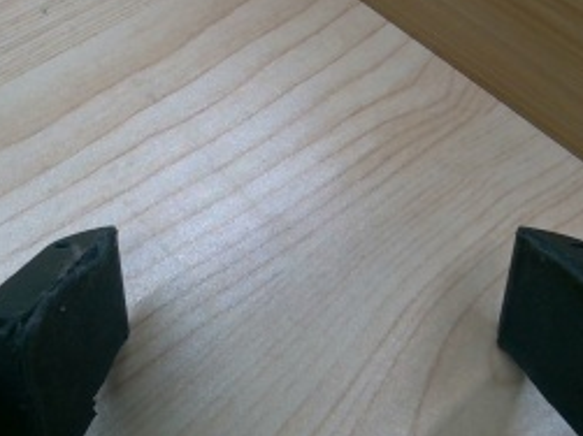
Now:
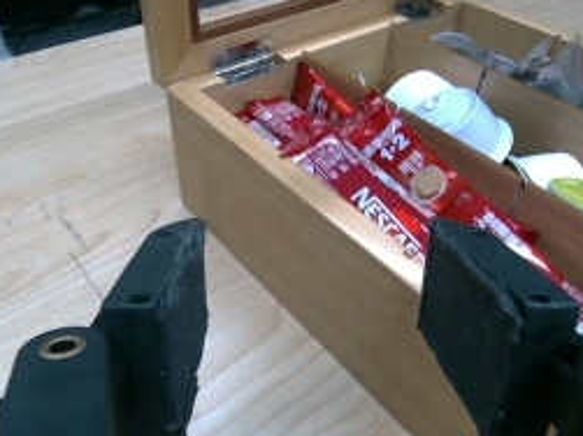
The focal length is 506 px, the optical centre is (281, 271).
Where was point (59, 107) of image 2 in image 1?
out of view
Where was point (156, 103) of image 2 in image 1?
out of view
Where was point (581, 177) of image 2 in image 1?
out of view
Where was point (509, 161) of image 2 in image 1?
out of view
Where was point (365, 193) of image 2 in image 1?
out of view
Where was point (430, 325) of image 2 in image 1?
on the gripper
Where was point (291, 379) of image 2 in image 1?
[308, 43]
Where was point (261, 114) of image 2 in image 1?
out of view
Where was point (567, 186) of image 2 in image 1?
out of view
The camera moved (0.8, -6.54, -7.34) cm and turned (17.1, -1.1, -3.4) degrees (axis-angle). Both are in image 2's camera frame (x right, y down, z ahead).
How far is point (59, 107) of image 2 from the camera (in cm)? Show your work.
Match in image 1: out of view, so can't triangulate
Depth ~ 36.4 cm
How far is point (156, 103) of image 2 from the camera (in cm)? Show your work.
Match in image 1: out of view, so can't triangulate
Depth ~ 37.1 cm
